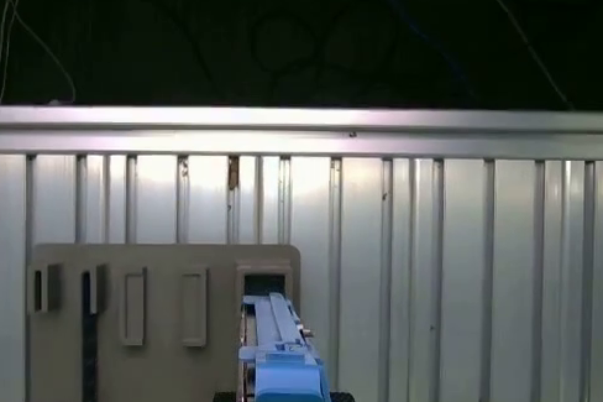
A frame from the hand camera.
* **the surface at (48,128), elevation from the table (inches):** 0.0
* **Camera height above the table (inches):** 15.1
